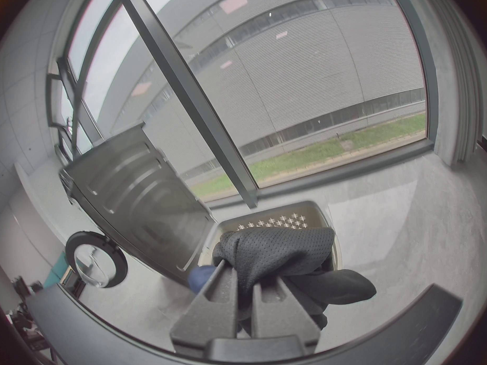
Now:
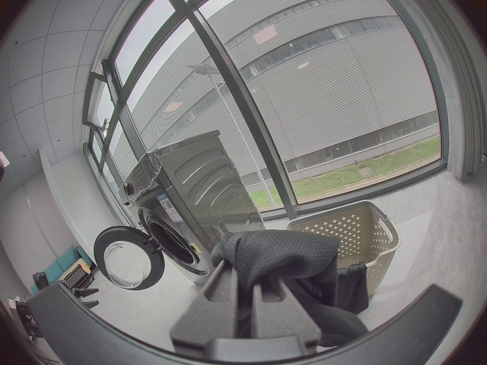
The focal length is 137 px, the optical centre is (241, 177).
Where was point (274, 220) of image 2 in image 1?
[234, 206]
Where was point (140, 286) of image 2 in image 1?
[110, 283]
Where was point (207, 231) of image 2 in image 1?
[129, 235]
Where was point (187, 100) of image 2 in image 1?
[132, 87]
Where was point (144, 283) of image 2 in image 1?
[113, 281]
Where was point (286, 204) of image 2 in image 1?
[241, 191]
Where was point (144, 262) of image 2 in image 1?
[107, 261]
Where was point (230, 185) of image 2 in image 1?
[158, 182]
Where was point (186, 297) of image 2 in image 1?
[155, 288]
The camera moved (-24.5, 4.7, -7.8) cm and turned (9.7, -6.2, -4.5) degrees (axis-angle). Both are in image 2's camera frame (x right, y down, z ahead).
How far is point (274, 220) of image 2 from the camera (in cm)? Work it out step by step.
Match in image 1: (234, 206)
Lens distortion: small
With the camera's turn undone = (234, 206) rotated by (-9.7, 6.2, 4.5) degrees = (246, 231)
Shift in x = 246 - 274 = -28 px
Pixels from centre = 246 - 241 = 5 px
Depth = (focal length × move right - pixels from centre × move ahead) / shift = (137 × (-24.5) - 5 × (-7.8)) / (-28) = (-3356.5 - (-39)) / (-28) = -3317.5 / (-28) = 118.5 cm
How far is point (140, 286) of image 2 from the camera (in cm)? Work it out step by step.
Match in image 1: (110, 283)
Lens distortion: too large to triangulate
Estimated depth ≈ 56.8 cm
